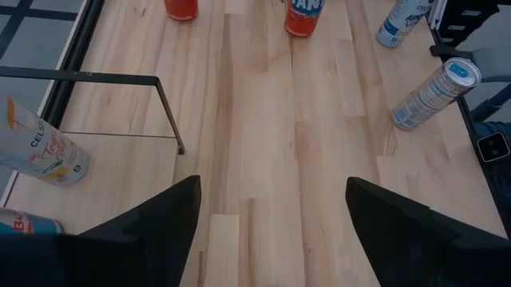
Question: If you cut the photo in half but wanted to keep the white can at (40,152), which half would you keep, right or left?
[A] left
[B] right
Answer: A

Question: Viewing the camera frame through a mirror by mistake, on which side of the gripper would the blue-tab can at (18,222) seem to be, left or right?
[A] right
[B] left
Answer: A

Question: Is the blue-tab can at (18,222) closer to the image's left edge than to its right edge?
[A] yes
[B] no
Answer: A

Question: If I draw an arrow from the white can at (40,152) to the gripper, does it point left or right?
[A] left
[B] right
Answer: B

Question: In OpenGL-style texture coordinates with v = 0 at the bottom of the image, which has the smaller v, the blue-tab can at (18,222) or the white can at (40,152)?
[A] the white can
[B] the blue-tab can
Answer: B

